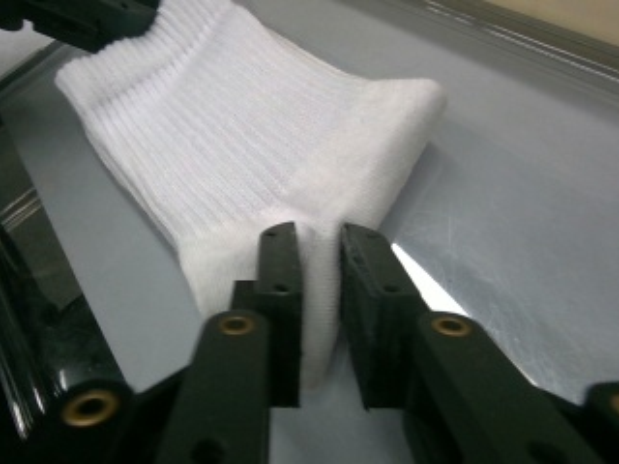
From where the picture was taken, the point at [393, 339] is about 7.2 centimeters away.
From the camera, the point at [560, 66] is more distant than the point at [343, 426] by 3.9 centimeters.
The distance from the camera to the point at [589, 310] comes out to 10.3 centimeters.
In the real scene, the point at [449, 116] and the point at [393, 339] are separated by 9.4 centimeters, point to point.
The point at [449, 116] and the point at [296, 281] differ in depth, and the closer of them is the point at [296, 281].
